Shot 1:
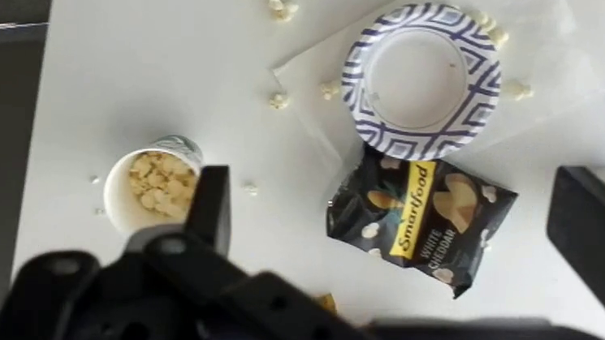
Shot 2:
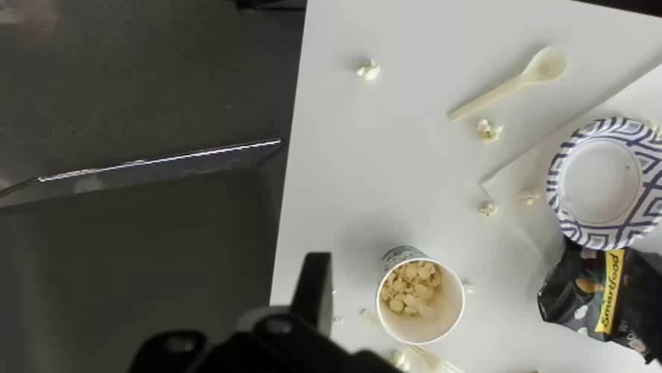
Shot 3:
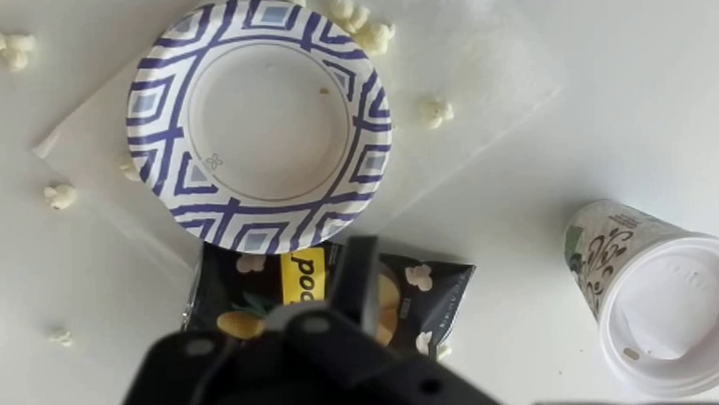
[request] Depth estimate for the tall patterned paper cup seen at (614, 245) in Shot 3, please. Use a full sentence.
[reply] By my estimate, the tall patterned paper cup seen at (614, 245) in Shot 3 is 0.359 metres from the camera.
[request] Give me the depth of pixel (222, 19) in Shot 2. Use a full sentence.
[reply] The image puts pixel (222, 19) in Shot 2 at a depth of 1.337 metres.
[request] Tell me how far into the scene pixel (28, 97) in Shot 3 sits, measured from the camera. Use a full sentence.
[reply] The camera is separated from pixel (28, 97) in Shot 3 by 0.410 metres.
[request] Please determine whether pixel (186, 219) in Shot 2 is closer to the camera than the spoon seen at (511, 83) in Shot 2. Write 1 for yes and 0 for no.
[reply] 0
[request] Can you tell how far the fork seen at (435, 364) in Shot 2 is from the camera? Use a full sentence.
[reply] The camera is separated from the fork seen at (435, 364) in Shot 2 by 0.653 metres.
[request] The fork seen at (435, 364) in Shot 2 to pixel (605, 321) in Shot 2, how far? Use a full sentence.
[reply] Measured point to point, the fork seen at (435, 364) in Shot 2 and pixel (605, 321) in Shot 2 are 0.206 metres apart.
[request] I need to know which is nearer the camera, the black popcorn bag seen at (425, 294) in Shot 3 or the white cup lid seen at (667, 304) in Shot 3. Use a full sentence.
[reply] Comparing how far the black popcorn bag seen at (425, 294) in Shot 3 and the white cup lid seen at (667, 304) in Shot 3 are from the camera, the nearer is the white cup lid.
